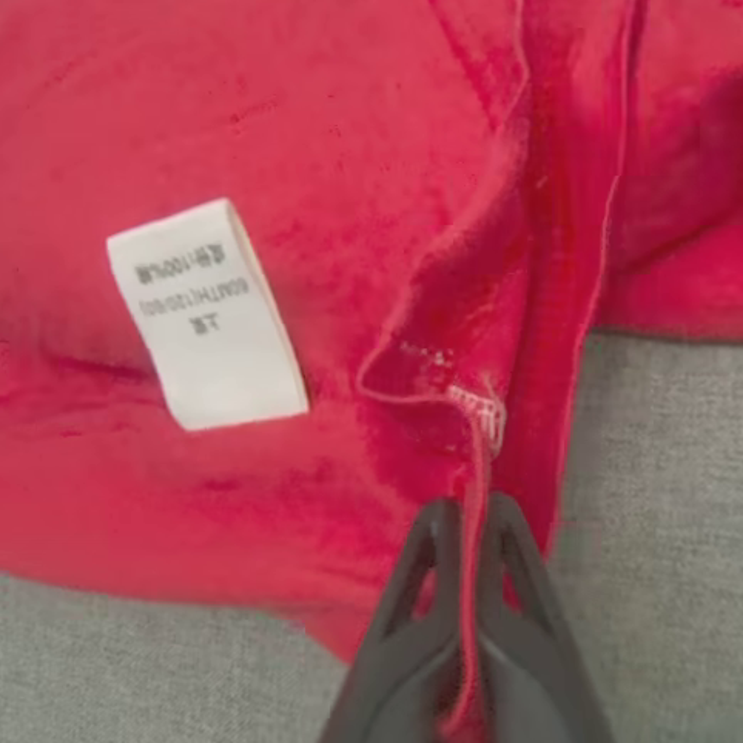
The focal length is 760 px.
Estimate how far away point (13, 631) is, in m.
0.18
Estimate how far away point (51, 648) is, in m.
0.17
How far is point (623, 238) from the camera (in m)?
0.12
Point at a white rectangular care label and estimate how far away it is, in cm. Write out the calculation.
Pixel: (208, 310)
Edges: (166, 219), (249, 421)
Size in pixels = sqrt((249 - 166)^2 + (421 - 219)^2) = 218 px
Real size: about 3.7 cm
Depth = focal length * real size / size in pixels = 760 * 3.7 / 218 = 12.9 cm
